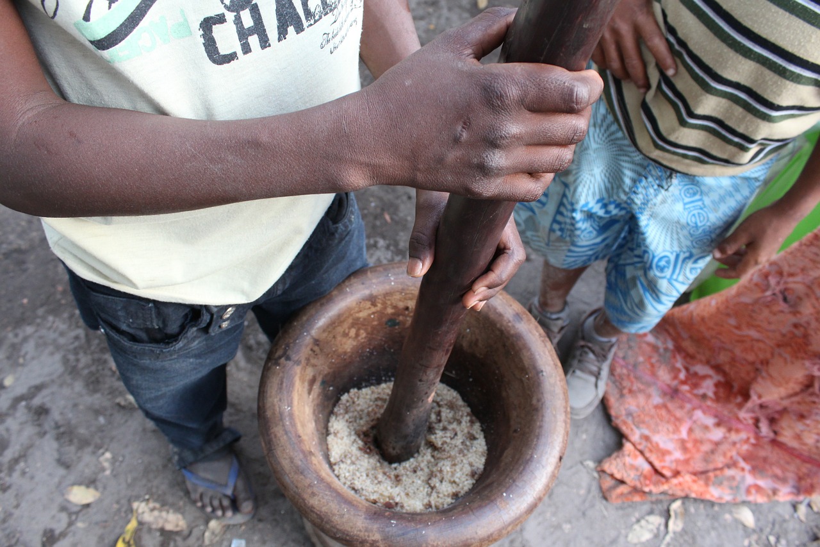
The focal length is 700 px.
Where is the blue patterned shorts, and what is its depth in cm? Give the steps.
Location: (633, 222)
Endpoints: (517, 207), (726, 231)
Apparent span = √((726 - 517)² + (231 - 207)²) = 210 px
Physical span ≈ 30.4 cm
Depth = focal length · physical span / apparent span = 700 · 30.4 / 210 = 101.3 cm
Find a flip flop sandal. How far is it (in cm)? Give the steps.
Location: (225, 492)
Endpoints: (186, 469), (248, 520)
Apparent span = √((248 - 186)² + (520 - 469)²) = 80 px
Physical span ≈ 12.7 cm
Depth = focal length · physical span / apparent span = 700 · 12.7 / 80 = 111.1 cm
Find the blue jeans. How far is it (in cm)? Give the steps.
Location: (211, 334)
Endpoints: (128, 388), (362, 233)
Apparent span = √((362 - 128)² + (388 - 233)²) = 281 px
Physical span ≈ 34.7 cm
Depth = focal length · physical span / apparent span = 700 · 34.7 / 281 = 86.4 cm
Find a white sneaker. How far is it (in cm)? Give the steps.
Location: (588, 373)
Endpoints: (580, 417), (598, 310)
Apparent span = √((598 - 580)² + (417 - 310)²) = 109 px
Physical span ≈ 20.1 cm
Depth = focal length · physical span / apparent span = 700 · 20.1 / 109 = 129.1 cm
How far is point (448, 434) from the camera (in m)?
0.975
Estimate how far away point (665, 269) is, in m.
1.012
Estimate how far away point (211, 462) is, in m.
1.107
